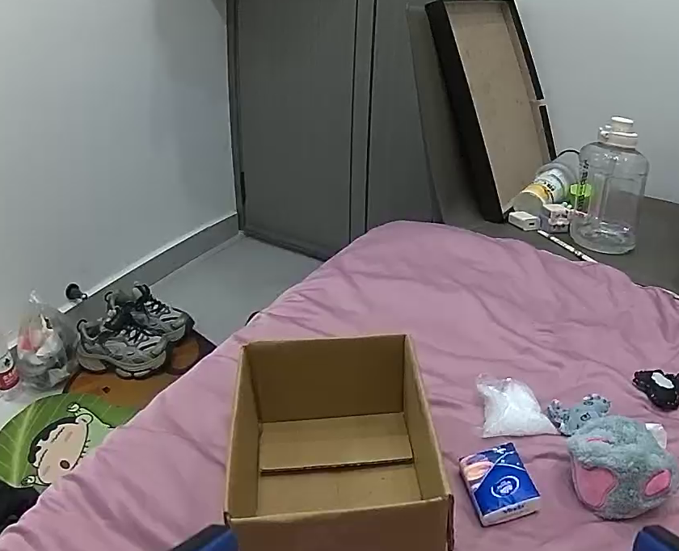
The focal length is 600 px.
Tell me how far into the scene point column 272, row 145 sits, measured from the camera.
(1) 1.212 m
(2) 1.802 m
(2) 1.802 m
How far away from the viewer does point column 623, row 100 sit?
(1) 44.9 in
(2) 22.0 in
(1) 44.9 in
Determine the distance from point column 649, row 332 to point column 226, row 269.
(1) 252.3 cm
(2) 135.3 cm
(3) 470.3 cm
(2) 135.3 cm
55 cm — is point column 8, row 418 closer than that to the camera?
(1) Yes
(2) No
(2) No
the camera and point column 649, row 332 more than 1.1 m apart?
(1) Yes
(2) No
(2) No
